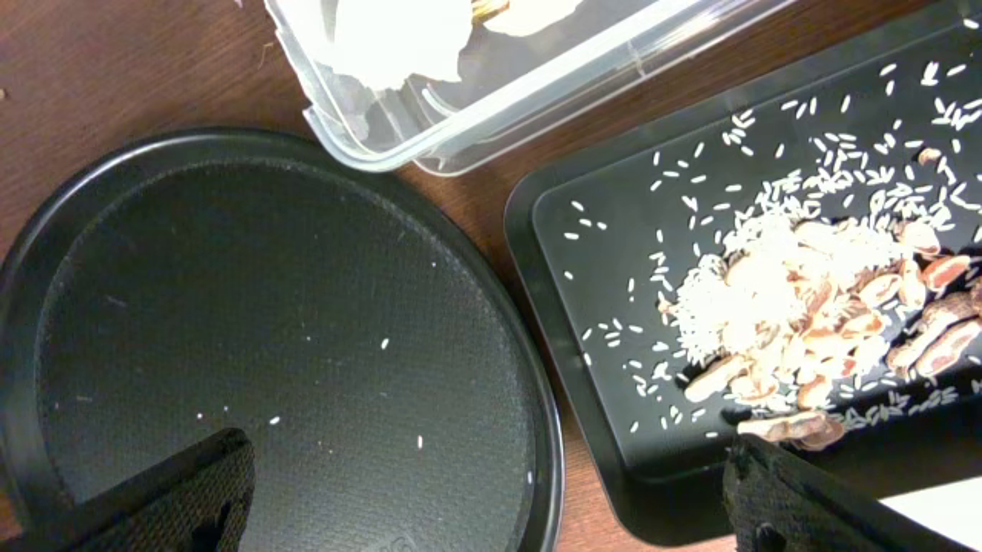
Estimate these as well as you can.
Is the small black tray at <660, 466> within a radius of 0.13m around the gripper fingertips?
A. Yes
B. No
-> B. No
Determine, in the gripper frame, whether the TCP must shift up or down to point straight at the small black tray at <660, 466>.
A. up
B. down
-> B. down
